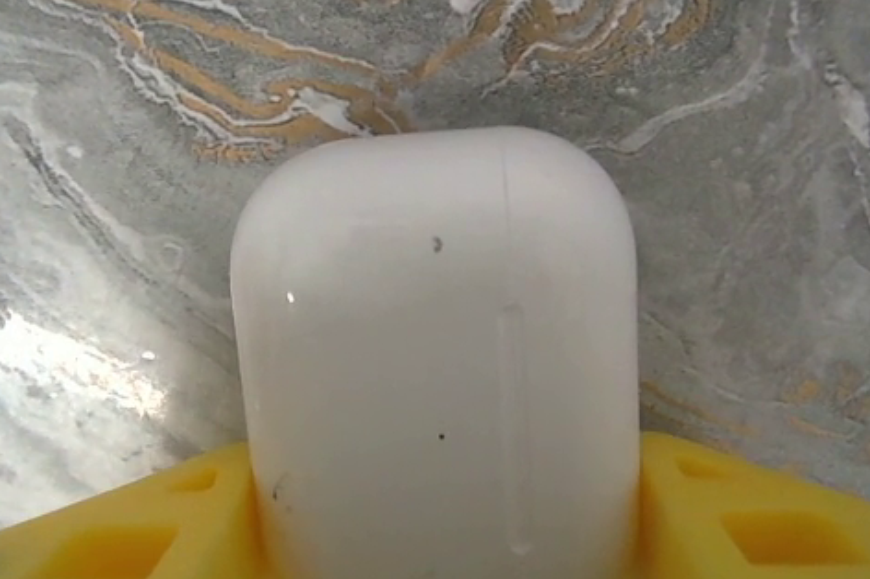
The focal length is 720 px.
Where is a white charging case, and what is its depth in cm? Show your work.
Location: (434, 286)
Edge pixels: (243, 390), (636, 380)
Apparent size = √((636 - 243)² + (390 - 380)²) = 393 px
Actual size ≈ 4.3 cm
Depth = focal length · actual size / apparent size = 720 · 4.3 / 393 = 7.9 cm
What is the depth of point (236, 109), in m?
0.09
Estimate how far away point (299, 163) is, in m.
0.08
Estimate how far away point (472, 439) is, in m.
0.07
